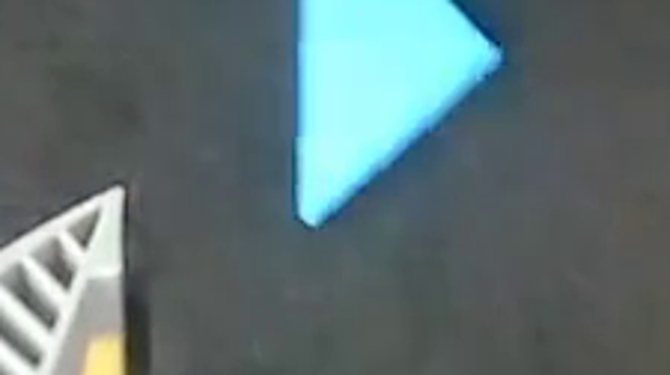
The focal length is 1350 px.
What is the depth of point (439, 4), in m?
0.176
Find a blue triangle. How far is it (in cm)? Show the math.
Pixel: (379, 52)
Opposite edges: (296, 43), (498, 43)
Span in pixels = 498 - 296 = 202 px
True span: about 2.6 cm
Distance from the camera = focal length * true span / span in pixels = 1350 * 2.6 / 202 = 17.4 cm
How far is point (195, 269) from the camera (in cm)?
18.8
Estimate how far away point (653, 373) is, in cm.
17.9
